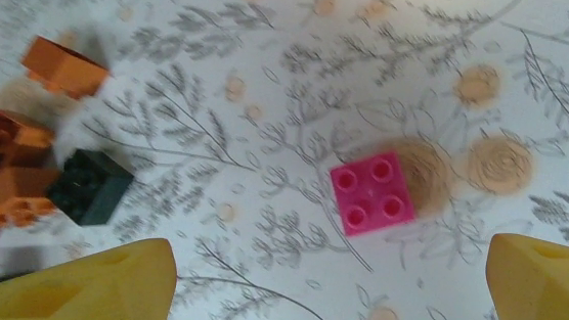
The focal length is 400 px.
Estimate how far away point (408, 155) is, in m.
0.194
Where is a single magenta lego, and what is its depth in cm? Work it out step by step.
Position in the image: (371, 192)
Edges: (362, 159), (381, 228)
Span in the image = sqrt((381 - 362)^2 + (228 - 159)^2) = 72 px
Real span ≈ 3.1 cm
Depth = focal length * real span / span in the image = 400 * 3.1 / 72 = 17.2 cm
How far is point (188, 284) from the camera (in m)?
0.206
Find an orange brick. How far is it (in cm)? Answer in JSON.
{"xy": [66, 66], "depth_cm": 22.4}
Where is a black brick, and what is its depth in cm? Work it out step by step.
Position in the image: (89, 185)
Edges: (62, 170), (117, 206)
Span in the image = sqrt((117 - 62)^2 + (206 - 170)^2) = 66 px
Real span ≈ 3.4 cm
Depth = focal length * real span / span in the image = 400 * 3.4 / 66 = 20.6 cm
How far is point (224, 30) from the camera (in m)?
0.238
